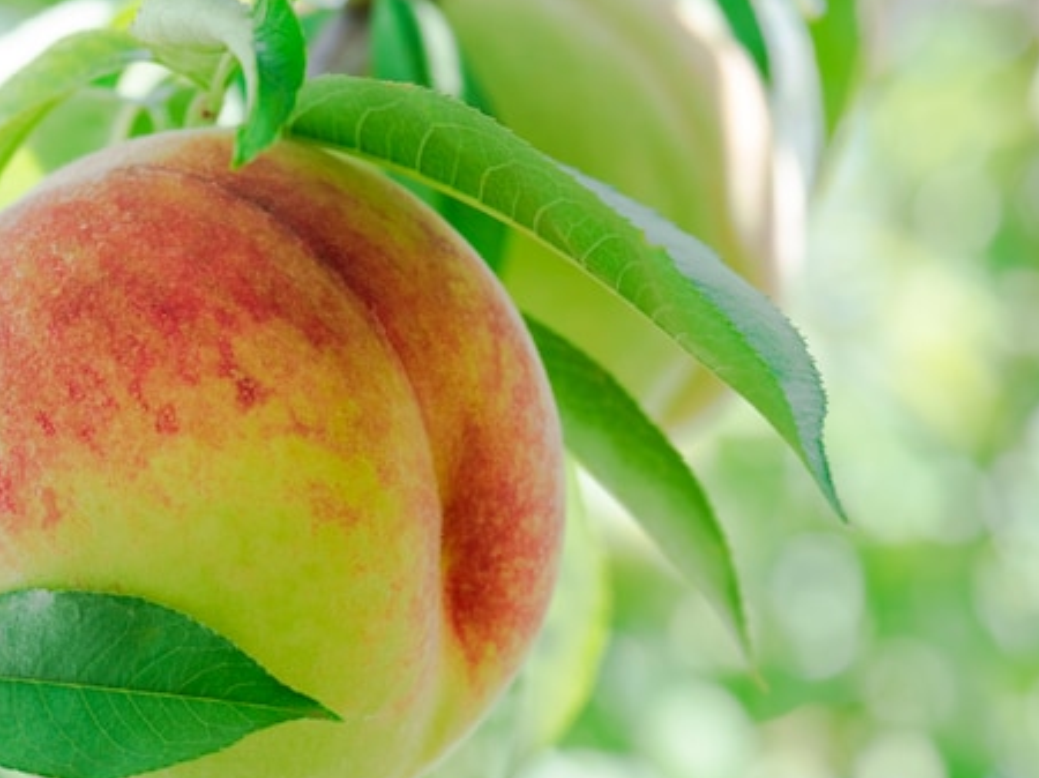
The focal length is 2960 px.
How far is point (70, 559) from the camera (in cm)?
30.5
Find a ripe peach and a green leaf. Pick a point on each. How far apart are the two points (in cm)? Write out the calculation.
Ripe peach: pixel (232, 451), depth: about 30.3 cm
Green leaf: pixel (587, 238), depth: about 31.0 cm
Difference in the image plane: about 4.3 cm
Depth difference = 31.0 - 30.3 = 0.7 cm
Straight-line distance = sqrt(difference in the image plane^2 + depth difference^2) = sqrt(4.3^2 + 0.7^2) = 4.4 cm
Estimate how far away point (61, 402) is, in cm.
30.6
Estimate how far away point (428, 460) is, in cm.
31.8
